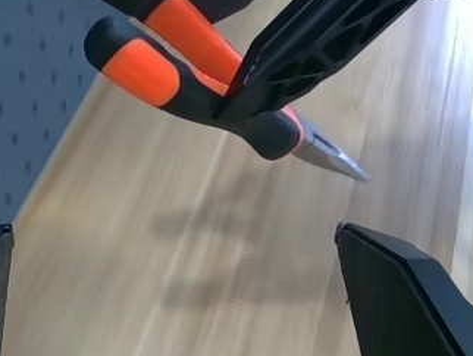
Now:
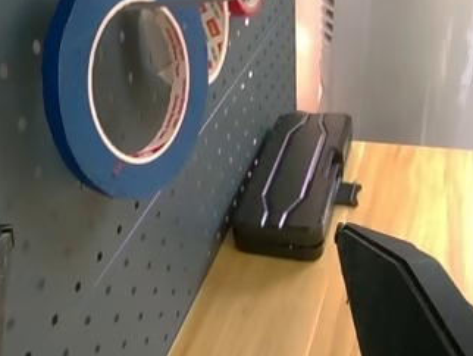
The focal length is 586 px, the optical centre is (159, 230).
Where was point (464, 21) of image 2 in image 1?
out of view
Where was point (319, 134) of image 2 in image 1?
out of view
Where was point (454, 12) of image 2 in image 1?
out of view
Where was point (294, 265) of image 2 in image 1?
out of view
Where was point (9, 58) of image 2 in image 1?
out of view
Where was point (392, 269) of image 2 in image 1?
on the gripper
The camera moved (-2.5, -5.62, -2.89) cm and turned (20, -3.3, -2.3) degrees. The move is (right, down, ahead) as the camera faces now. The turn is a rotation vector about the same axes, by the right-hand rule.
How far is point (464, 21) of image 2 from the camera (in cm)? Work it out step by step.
In image 1: out of view, so can't triangulate
Depth by eye: about 112.7 cm
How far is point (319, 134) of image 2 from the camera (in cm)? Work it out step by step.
In image 1: out of view, so can't triangulate
Depth by eye: about 66.9 cm
